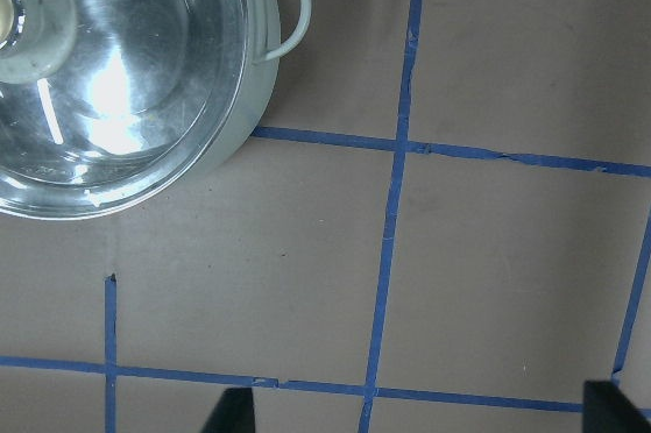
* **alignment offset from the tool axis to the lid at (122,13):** Left 18.1 centimeters, up 15.9 centimeters
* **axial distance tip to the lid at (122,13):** 21.9 centimeters
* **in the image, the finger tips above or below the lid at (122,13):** Below
